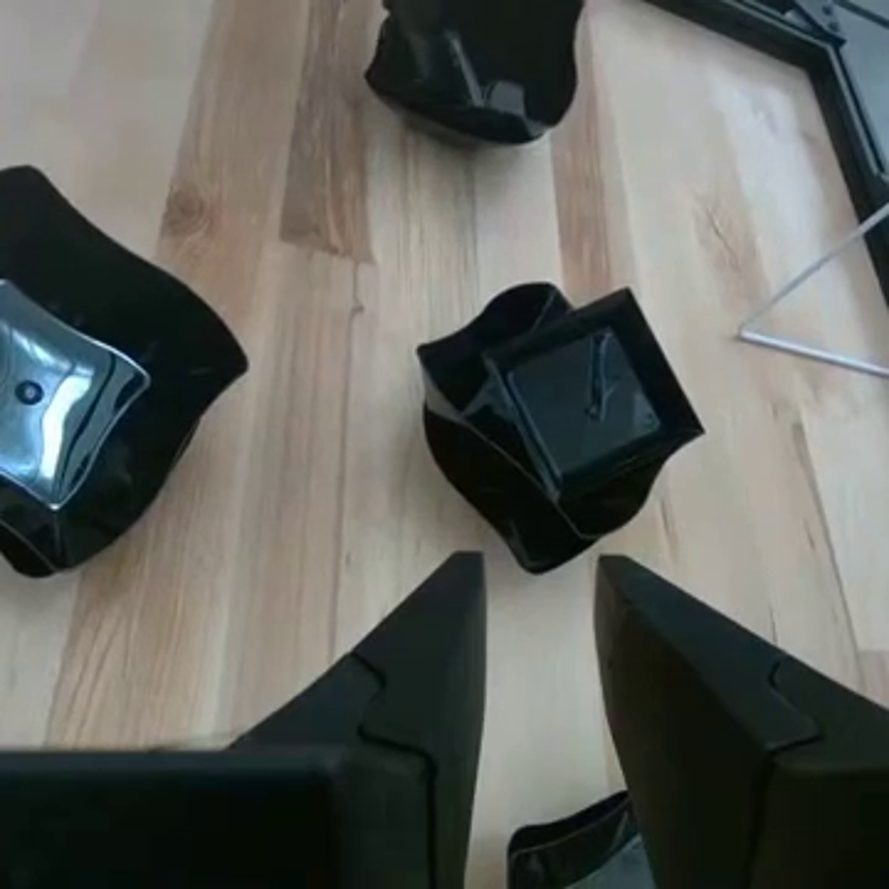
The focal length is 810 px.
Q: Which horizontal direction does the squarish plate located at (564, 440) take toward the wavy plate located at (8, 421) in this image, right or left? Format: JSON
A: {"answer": "left"}
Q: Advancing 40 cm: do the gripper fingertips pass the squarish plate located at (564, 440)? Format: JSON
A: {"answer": true}
